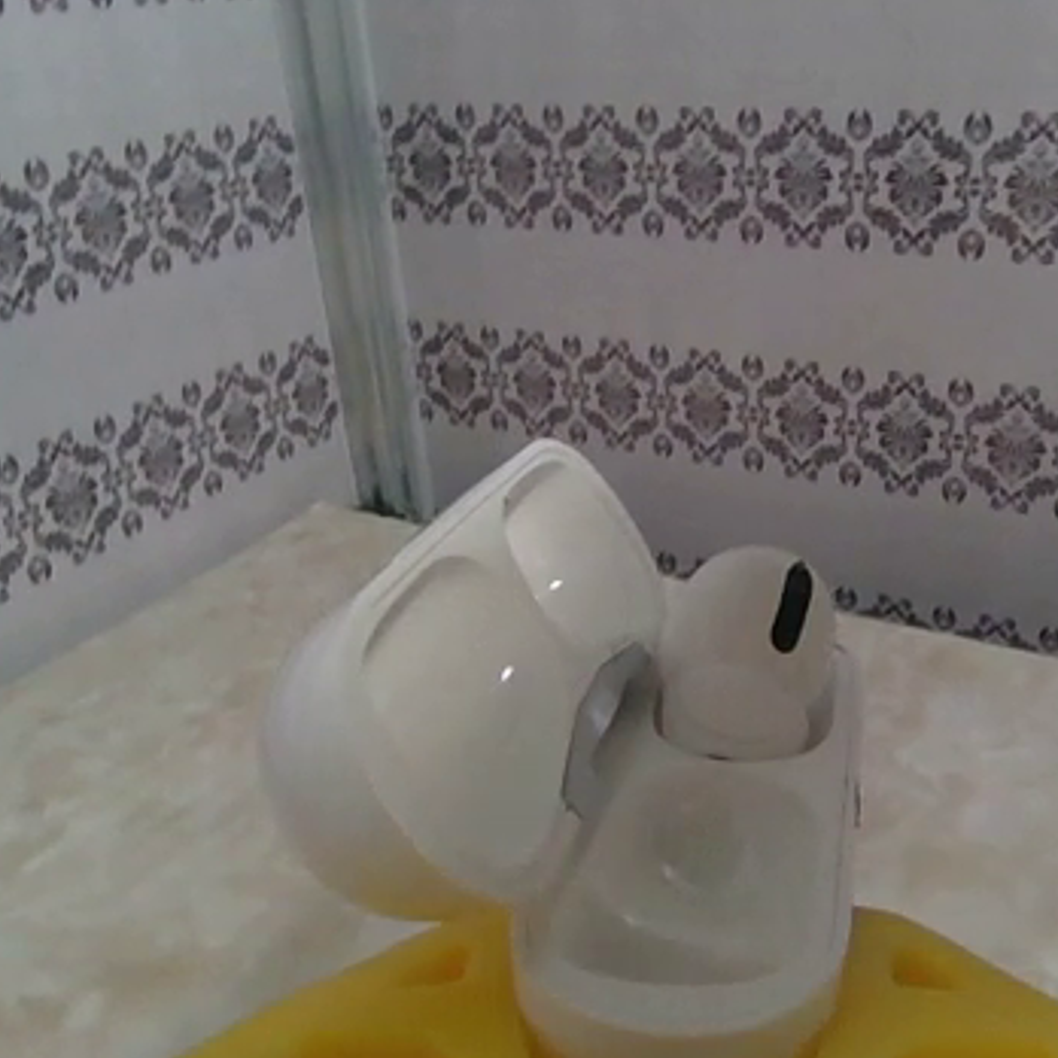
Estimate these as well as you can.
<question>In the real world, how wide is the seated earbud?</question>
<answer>Around 1.5 centimeters, I'd say.</answer>
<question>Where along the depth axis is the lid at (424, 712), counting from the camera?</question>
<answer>Approximately 7.4 centimeters.</answer>
